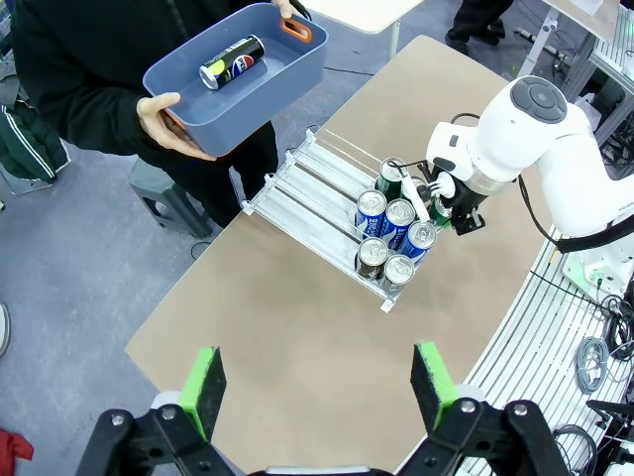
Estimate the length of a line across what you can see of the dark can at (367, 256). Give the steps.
Physical size ≈ 4.7 cm
Edges: (358, 253), (384, 262)
Size in pixels = sqrt((384 - 358)^2 + (262 - 253)^2) = 28 px
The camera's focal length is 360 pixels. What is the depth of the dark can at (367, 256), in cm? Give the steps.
Depth = focal length * physical size / size in pixels = 360 * 4.7 / 28 = 60.4 cm
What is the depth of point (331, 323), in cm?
68.8
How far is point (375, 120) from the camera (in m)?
0.84
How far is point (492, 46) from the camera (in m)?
2.12
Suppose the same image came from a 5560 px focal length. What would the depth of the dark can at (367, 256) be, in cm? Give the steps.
Depth = focal length * physical size / size in pixels = 5560 * 4.7 / 28 = 933.3 cm
